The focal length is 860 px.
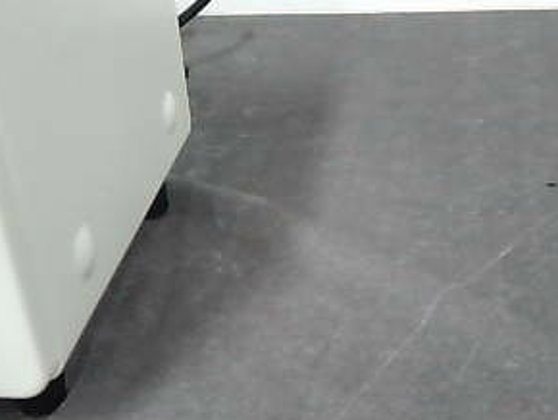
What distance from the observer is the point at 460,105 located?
1.773 ft

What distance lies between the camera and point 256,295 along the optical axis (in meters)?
0.371

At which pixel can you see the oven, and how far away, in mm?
[16,60], 250 mm

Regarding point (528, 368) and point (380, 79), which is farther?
point (380, 79)

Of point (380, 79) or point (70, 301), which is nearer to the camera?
point (70, 301)

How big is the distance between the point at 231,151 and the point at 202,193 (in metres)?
0.052

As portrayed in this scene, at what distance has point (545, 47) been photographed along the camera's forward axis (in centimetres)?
62.3

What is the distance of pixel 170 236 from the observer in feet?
1.377

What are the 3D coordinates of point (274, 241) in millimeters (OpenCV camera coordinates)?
(-2, 15, 410)

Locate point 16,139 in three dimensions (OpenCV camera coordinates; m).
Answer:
(-0.075, -0.020, 0.250)

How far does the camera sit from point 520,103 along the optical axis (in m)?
0.539

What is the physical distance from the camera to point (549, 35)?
2.114ft

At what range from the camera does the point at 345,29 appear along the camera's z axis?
0.683 metres

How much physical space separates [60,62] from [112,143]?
0.055 m

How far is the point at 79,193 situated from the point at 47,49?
0.051 metres

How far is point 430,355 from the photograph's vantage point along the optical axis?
0.330 metres

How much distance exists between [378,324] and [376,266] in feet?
0.143

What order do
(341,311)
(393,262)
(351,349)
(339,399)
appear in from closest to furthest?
1. (339,399)
2. (351,349)
3. (341,311)
4. (393,262)
